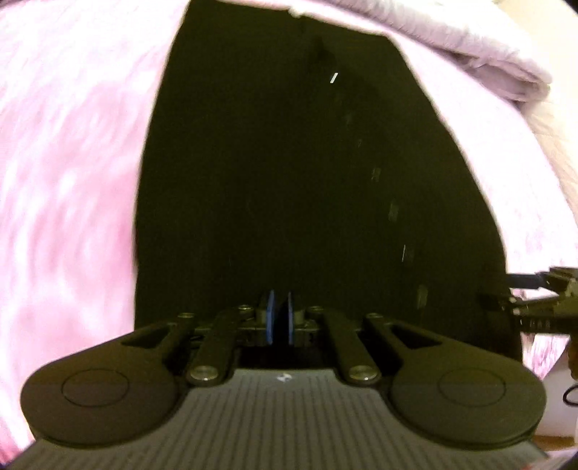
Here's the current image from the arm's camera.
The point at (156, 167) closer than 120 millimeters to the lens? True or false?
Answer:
False
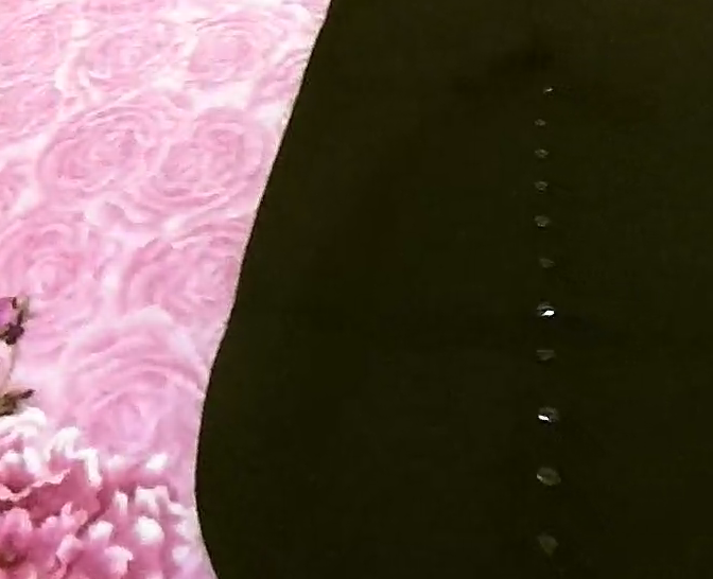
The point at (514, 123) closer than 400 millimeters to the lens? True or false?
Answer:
False
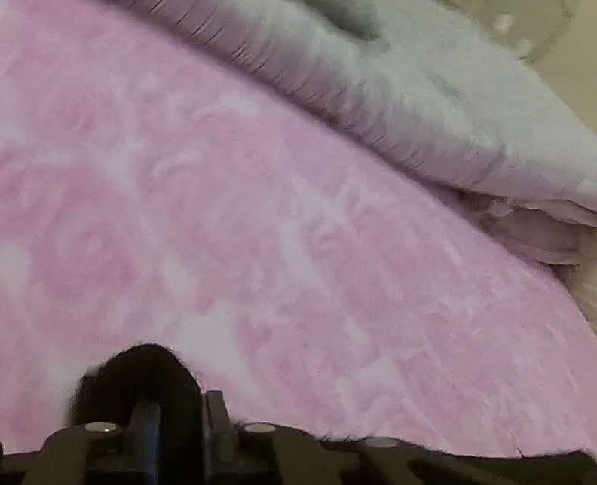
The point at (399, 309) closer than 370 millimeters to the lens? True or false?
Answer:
False
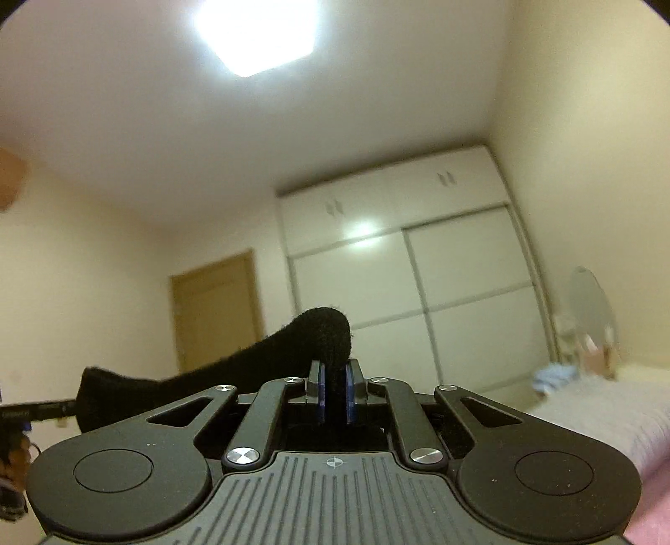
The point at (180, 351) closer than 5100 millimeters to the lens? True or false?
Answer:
True
